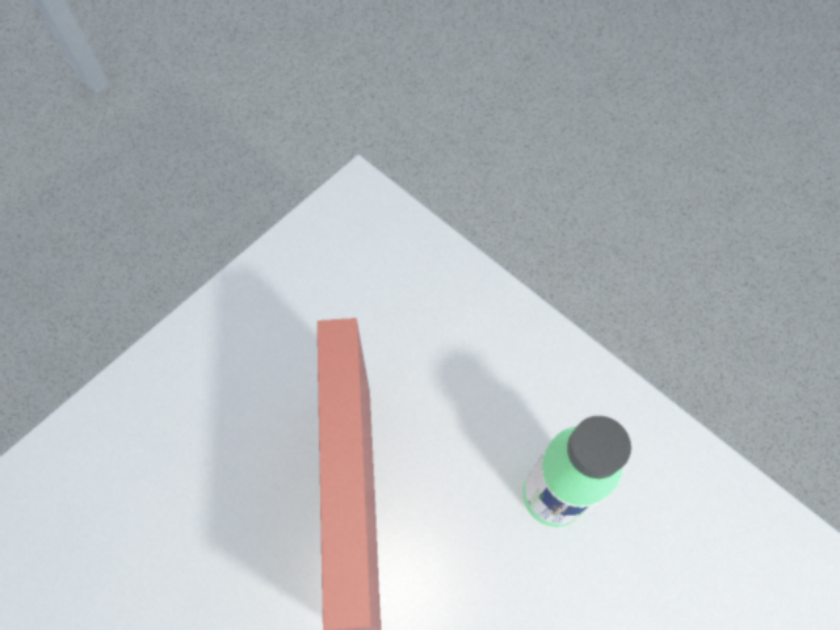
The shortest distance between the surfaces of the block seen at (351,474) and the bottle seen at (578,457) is 9.9 centimeters.
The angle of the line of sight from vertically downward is 24 degrees.
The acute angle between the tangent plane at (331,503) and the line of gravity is 90 degrees.
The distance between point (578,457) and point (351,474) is 11.4 centimeters.
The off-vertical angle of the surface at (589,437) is 90 degrees.
